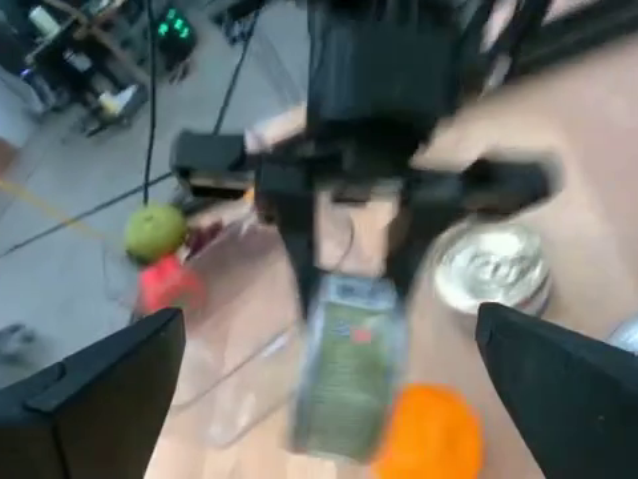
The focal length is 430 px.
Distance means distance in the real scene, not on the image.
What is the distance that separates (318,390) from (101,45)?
189.76 inches

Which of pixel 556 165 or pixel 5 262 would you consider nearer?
pixel 556 165

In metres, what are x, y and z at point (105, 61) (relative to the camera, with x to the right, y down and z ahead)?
(-2.123, -1.765, 4.133)

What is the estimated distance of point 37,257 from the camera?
308.0 cm

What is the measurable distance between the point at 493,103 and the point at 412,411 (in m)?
0.38

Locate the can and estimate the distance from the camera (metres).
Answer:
[346,353], 0.155 metres

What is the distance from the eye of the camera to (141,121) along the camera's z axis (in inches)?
153.80

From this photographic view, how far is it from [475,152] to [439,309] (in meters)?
0.19

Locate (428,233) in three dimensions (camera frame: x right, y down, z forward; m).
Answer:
(0.049, -0.003, 0.199)

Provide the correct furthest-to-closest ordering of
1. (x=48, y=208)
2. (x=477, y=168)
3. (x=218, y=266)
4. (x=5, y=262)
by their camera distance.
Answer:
(x=48, y=208)
(x=5, y=262)
(x=218, y=266)
(x=477, y=168)

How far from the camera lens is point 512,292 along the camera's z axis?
315 mm

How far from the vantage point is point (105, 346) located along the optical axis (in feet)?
0.26

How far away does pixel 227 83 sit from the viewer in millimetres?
3388

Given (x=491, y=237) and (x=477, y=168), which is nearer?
(x=477, y=168)

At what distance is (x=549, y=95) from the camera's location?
18.54 inches

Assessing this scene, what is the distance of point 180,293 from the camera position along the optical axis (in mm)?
492

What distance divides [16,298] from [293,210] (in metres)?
3.37

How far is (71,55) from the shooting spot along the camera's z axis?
3916mm
